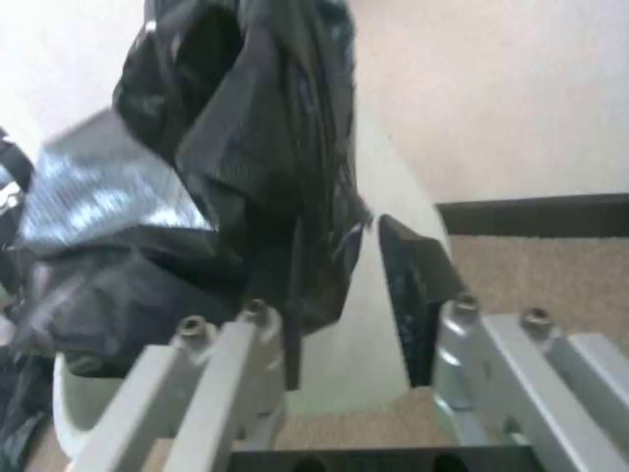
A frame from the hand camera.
| camera-to-point at <365, 86> distance | 19.4 inches |
